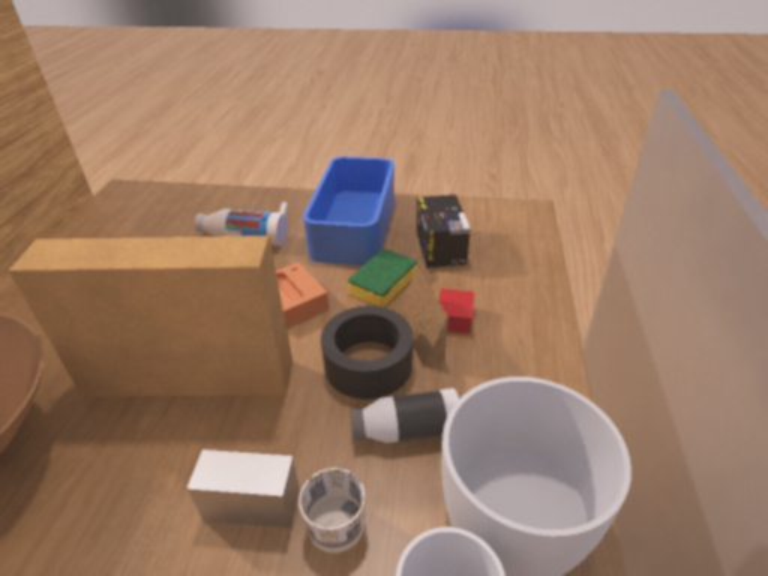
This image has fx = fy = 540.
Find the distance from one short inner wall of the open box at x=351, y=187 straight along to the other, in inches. 8.0
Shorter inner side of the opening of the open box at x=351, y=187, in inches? 3.9
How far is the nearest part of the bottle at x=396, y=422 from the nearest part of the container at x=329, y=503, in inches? 2.1
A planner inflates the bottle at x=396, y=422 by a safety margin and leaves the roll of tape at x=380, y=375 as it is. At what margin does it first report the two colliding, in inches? 1.0
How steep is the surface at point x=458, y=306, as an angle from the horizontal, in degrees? 0
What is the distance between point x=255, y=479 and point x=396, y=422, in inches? 5.7
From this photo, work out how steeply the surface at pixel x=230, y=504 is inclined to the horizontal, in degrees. 90
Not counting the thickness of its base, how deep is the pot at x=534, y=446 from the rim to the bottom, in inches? 3.8
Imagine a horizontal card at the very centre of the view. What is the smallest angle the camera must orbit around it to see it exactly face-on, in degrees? 51
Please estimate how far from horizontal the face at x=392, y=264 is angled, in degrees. 0
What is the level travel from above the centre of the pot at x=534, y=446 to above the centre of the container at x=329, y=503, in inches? 6.7
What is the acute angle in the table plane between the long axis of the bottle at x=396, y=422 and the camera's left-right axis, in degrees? 9
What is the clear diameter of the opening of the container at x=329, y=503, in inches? 2.1
